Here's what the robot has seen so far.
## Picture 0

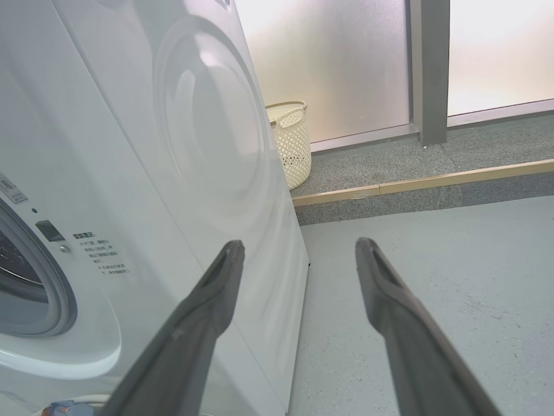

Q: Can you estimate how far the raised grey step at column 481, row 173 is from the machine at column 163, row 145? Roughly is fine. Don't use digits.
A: Ninety-one centimetres
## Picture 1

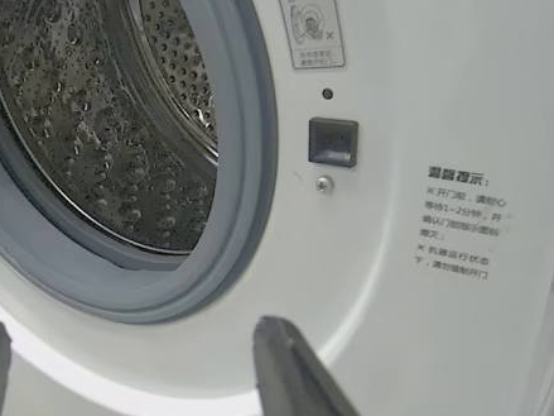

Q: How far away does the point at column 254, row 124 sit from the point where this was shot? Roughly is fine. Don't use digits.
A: Thirty-three centimetres
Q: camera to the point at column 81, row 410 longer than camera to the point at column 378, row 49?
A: Yes
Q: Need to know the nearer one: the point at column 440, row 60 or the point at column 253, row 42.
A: The point at column 440, row 60
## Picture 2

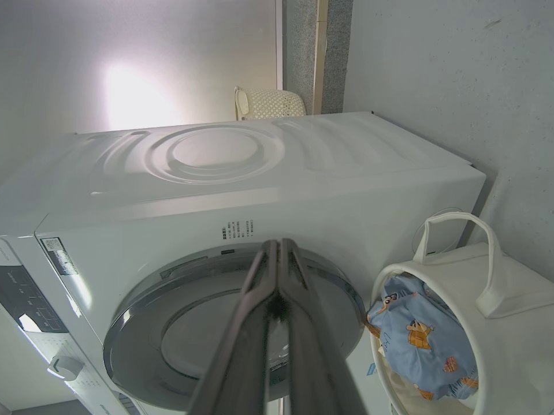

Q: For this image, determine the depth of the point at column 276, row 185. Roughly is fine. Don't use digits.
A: Forty-six centimetres
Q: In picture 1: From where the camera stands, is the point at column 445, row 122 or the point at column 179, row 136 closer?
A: The point at column 445, row 122
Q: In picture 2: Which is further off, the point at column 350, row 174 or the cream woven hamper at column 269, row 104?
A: The cream woven hamper at column 269, row 104
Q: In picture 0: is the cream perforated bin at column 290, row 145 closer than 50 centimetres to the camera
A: No
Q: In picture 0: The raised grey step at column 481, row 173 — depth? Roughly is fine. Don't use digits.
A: Eighty-two centimetres
